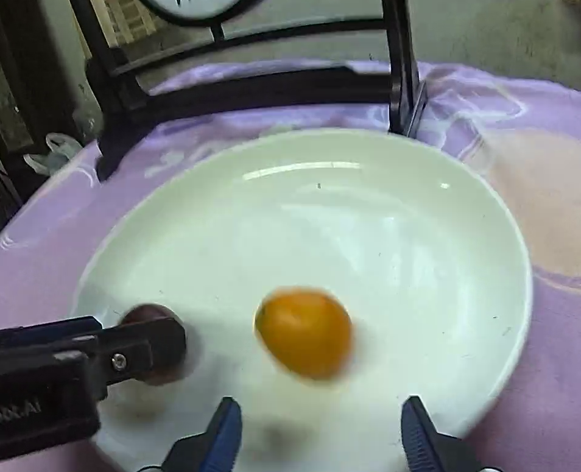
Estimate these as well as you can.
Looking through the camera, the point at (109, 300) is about twenty-two centimetres away.
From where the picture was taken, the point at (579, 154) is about twenty-three centimetres away.
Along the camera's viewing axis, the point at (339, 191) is twenty-six centimetres out.
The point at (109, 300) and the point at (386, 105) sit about thirty centimetres from each other.
